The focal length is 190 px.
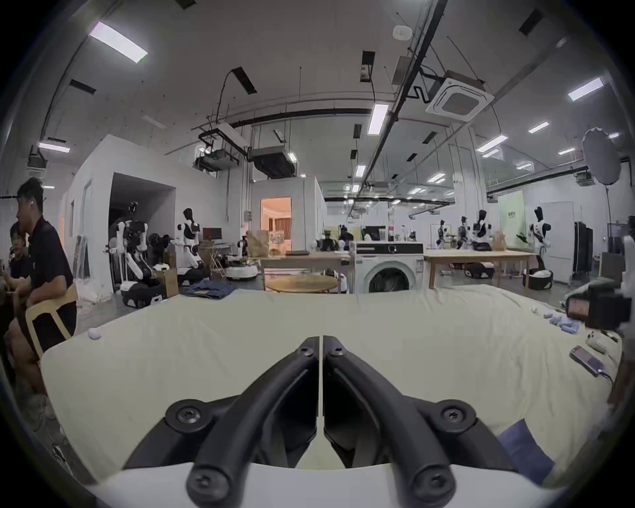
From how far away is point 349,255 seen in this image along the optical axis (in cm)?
162.9

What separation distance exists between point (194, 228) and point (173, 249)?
5.232ft

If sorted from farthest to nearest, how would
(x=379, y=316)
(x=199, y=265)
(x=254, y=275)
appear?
(x=254, y=275) > (x=199, y=265) > (x=379, y=316)

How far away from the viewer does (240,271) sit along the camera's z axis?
3.74 m

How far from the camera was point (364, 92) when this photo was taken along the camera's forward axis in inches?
128.07

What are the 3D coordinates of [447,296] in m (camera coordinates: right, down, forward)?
(0.678, 0.220, 0.816)

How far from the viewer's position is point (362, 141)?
7154 millimetres

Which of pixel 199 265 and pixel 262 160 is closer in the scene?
pixel 199 265

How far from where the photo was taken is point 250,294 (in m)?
1.00

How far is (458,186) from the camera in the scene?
530.6cm

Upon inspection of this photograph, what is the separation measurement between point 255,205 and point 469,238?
697.6 cm

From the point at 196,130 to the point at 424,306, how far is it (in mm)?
7365

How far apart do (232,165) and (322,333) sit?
6436 mm

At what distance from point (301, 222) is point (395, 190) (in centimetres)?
487.0

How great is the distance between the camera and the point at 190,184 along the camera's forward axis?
4319mm

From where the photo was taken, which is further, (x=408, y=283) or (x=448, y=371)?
(x=408, y=283)

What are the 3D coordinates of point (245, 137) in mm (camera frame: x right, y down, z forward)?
(-2398, -3925, 5223)

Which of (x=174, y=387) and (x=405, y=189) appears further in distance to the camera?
(x=405, y=189)

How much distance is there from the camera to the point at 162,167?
3260mm

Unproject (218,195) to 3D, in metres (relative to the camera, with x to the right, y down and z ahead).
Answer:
(-3.357, -2.000, 5.644)

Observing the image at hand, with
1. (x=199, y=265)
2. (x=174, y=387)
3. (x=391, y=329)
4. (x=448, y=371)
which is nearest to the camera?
(x=174, y=387)

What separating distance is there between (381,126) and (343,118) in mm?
2877

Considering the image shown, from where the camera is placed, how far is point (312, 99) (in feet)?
11.87
